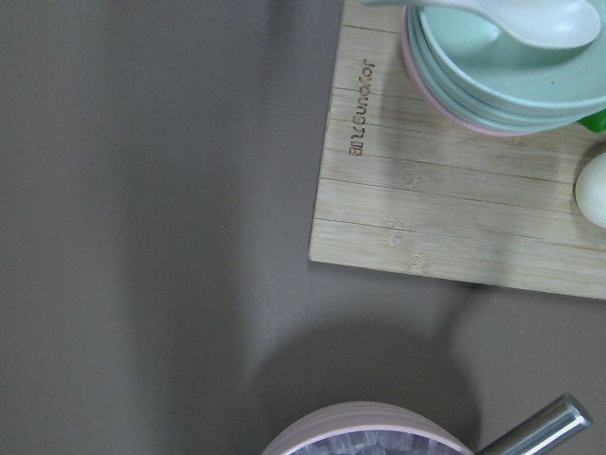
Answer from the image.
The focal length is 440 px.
### The spot at pixel <166, 43> — depth? Round it. Don't use digits.
Thirty-three centimetres.

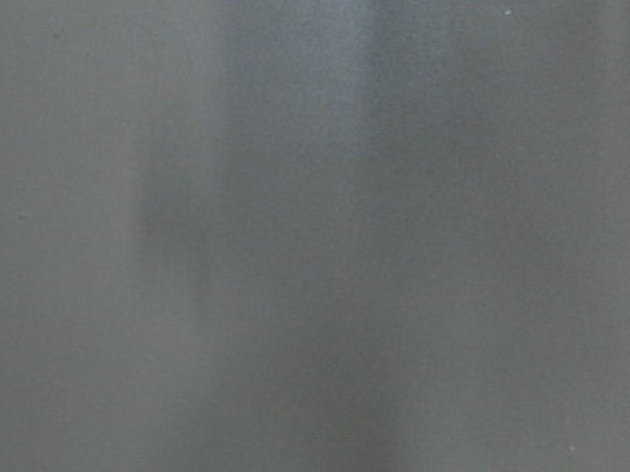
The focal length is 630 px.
### The spot at pixel <223, 291> — depth? Round it. Don't use digits.
Thirty-one centimetres.

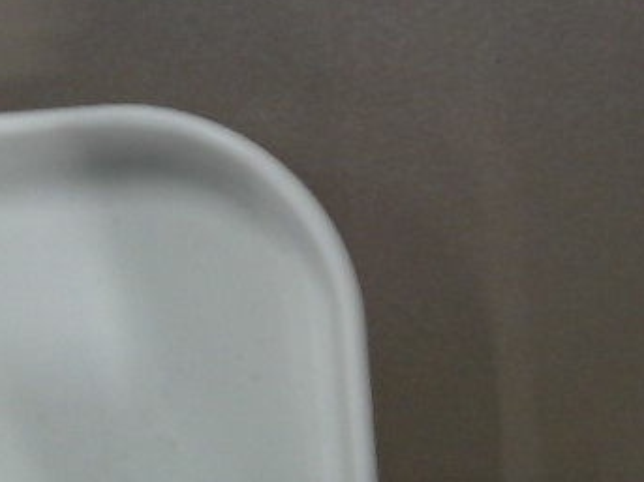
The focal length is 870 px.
### The spot at pixel <481, 299> — depth? Round it. Don't use digits.
Fourteen centimetres.

